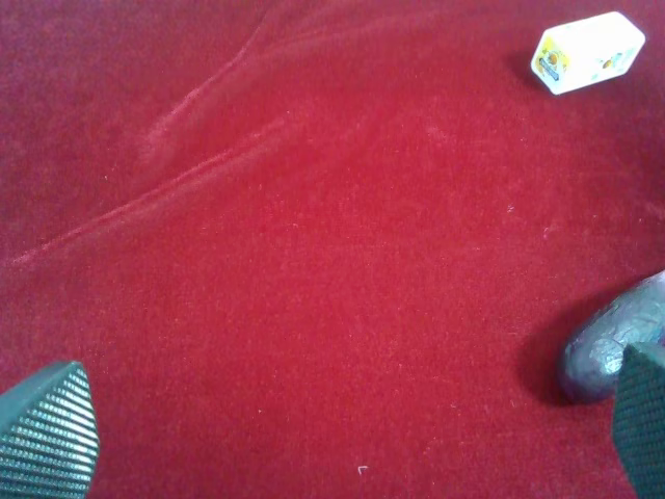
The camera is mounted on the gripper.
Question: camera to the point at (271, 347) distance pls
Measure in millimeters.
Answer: about 393 millimeters

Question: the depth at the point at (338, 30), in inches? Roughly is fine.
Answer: about 23 inches

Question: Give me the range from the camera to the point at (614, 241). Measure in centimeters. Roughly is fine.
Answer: about 47 centimeters

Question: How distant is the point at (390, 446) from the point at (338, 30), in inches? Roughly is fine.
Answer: about 15 inches

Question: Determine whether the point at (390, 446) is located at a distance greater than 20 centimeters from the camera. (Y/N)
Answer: Y

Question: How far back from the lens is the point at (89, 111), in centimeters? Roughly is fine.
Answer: about 49 centimeters

